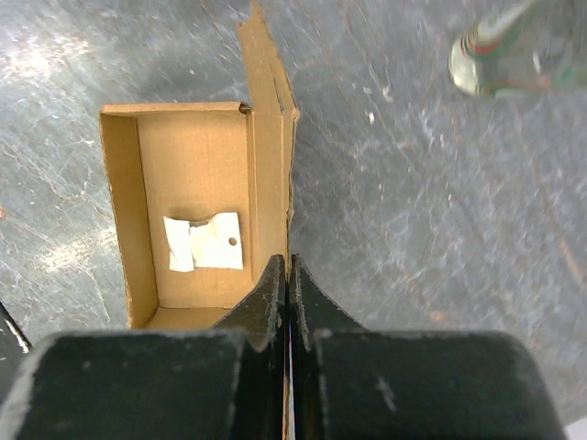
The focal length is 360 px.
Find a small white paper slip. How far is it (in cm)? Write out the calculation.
Pixel: (211, 245)
Endpoints: (168, 245), (240, 240)
Span in the image = √((240 - 168)² + (245 - 240)²) = 72 px
Actual span ≈ 5.9 cm
Distance = focal length × actual span / span in the image = 360 × 5.9 / 72 = 29.5 cm
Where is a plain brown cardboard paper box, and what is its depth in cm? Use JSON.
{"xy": [182, 160], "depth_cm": 28.3}
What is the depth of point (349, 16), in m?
0.292
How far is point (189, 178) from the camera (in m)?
0.288
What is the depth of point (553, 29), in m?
0.218
